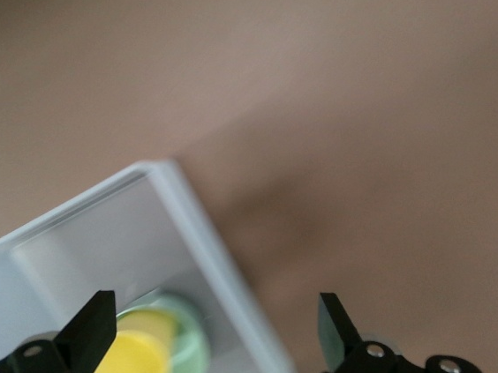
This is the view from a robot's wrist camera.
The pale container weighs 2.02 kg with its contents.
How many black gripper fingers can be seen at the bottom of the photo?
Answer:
There are two black gripper fingers.
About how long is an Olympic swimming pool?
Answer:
50 metres
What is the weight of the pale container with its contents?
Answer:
It weighs 2.02 kg.
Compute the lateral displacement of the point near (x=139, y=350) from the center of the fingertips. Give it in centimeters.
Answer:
7.2cm to the left.
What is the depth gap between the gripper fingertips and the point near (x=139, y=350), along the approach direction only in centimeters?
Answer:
Approx. 10.5cm.
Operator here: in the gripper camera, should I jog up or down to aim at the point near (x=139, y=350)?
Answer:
Down.
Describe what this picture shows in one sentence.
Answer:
A blurry view past black gripper fingers shows a pale, straight-sided container holding rounded yellow and light green items on a plain brown surface.
